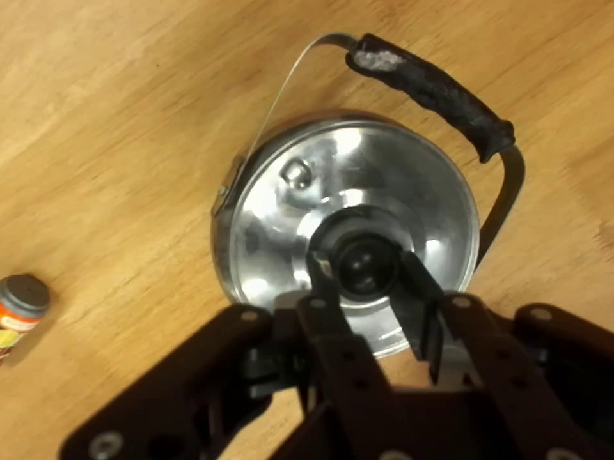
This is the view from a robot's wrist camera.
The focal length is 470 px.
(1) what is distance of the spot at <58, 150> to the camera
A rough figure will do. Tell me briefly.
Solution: Looks like 24 cm.
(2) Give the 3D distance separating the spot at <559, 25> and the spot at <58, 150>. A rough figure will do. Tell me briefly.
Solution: I'd say 27 cm.
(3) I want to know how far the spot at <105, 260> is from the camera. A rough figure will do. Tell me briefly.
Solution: That's 26 cm.
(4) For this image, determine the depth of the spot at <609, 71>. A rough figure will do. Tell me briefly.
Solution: Around 27 cm.
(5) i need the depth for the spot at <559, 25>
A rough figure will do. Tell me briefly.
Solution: It's 26 cm away.
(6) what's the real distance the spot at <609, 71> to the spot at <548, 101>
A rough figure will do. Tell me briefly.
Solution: It comes to 4 cm.
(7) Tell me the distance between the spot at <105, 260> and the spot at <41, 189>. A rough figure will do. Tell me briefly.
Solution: That's roughly 5 cm.
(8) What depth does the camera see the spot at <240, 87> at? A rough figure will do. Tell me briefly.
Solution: I'd say 24 cm.
